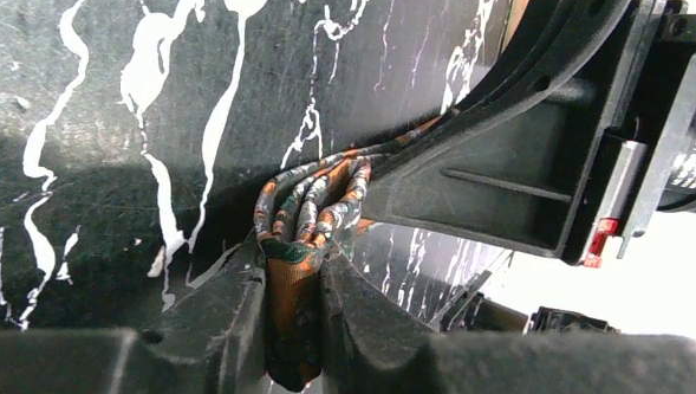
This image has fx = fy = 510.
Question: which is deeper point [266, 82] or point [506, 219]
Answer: point [506, 219]

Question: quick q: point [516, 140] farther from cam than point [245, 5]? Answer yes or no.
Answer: yes

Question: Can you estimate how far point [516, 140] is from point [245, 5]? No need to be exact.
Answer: 12 cm

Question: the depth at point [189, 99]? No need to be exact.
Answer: 12 cm

